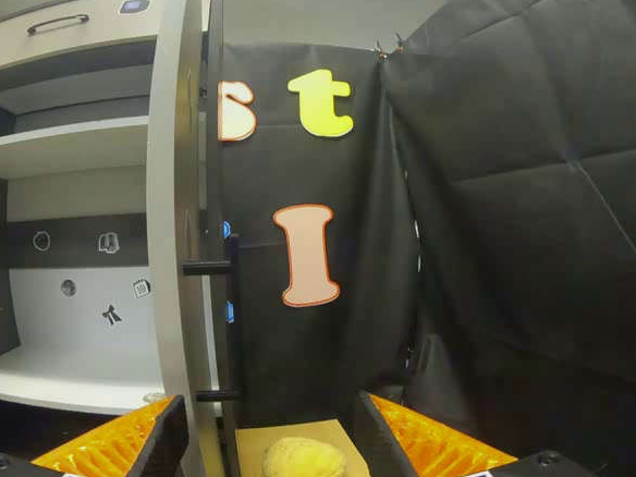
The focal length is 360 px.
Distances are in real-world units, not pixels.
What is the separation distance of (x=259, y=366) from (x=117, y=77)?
801mm

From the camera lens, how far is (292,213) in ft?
2.90

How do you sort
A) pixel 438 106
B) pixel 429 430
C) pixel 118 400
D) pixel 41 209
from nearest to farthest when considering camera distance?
pixel 429 430 → pixel 118 400 → pixel 41 209 → pixel 438 106

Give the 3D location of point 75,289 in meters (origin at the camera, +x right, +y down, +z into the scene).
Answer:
(-0.458, 0.106, 0.545)

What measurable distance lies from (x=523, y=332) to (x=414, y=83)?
2.402ft

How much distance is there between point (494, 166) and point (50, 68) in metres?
0.78

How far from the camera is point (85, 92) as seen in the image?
491mm

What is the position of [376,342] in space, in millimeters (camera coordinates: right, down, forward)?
(162, 313, 894)

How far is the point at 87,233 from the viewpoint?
1.823ft

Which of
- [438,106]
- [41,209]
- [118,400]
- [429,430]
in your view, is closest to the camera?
[429,430]

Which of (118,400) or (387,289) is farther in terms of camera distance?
(387,289)

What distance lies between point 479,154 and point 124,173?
687 millimetres

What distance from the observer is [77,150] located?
0.42 metres

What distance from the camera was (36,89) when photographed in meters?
0.42

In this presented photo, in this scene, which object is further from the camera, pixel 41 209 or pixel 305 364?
pixel 305 364

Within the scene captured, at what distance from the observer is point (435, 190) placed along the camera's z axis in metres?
0.83

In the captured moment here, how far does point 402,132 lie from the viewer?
3.125 feet

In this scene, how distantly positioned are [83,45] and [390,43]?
3.596ft

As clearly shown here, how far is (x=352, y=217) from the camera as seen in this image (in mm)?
929

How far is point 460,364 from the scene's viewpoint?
0.74 metres

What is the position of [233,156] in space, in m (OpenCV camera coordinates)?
(-0.215, -0.246, 0.873)

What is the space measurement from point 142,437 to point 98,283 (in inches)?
22.99

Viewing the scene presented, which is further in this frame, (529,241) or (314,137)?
(314,137)
